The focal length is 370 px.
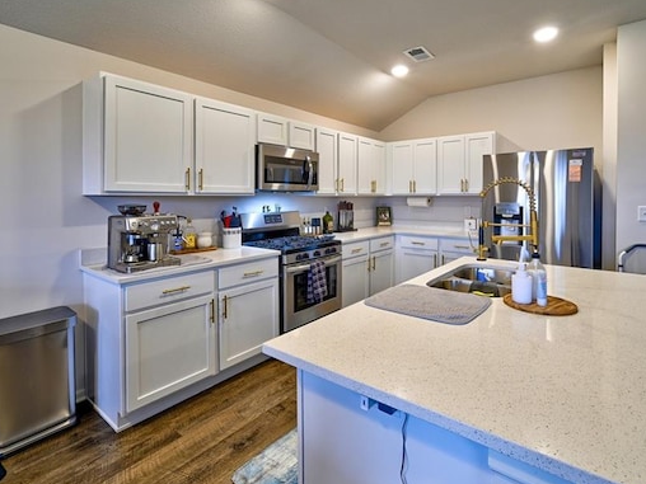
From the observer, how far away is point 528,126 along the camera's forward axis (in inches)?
162

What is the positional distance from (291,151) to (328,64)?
0.89 m

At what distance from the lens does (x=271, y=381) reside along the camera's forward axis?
2.82 metres

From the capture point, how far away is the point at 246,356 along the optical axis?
2895 millimetres

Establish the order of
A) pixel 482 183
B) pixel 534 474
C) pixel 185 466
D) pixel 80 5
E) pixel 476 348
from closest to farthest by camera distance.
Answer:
pixel 534 474 < pixel 476 348 < pixel 185 466 < pixel 80 5 < pixel 482 183

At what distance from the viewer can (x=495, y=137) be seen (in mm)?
3994

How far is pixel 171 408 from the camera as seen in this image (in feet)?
8.27

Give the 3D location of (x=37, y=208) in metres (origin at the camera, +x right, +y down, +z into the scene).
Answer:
(-1.75, -0.20, 2.42)

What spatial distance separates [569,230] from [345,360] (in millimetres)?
3014

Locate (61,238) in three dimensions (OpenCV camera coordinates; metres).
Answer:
(-1.68, -0.02, 2.52)

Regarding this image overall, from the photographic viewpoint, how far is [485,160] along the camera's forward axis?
374cm

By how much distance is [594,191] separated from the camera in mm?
3238

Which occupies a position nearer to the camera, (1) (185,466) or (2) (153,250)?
(1) (185,466)

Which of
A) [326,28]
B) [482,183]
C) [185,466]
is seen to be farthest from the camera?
[482,183]

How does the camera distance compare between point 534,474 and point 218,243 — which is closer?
point 534,474

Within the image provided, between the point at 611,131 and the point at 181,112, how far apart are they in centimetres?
351

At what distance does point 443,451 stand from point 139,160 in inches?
94.8

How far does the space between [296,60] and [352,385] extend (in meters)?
3.11

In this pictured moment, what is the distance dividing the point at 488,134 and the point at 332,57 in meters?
1.87

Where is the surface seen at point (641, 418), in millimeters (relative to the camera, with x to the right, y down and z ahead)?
(661, 367, 722)

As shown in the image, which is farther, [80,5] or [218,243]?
[218,243]

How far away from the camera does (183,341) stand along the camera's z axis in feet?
8.19

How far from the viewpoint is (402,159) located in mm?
4740
